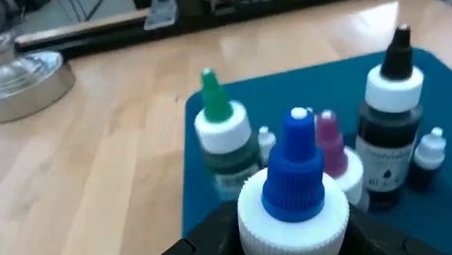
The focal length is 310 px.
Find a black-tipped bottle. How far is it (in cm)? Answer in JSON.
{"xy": [390, 121], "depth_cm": 16.0}
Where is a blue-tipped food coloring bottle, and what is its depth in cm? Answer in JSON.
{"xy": [294, 203], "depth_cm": 7.6}
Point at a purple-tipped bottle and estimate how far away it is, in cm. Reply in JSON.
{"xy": [331, 155], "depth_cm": 11.6}
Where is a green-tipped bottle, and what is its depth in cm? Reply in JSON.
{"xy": [221, 135], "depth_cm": 15.2}
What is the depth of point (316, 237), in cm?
7.5
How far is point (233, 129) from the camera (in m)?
0.153
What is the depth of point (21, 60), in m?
0.399
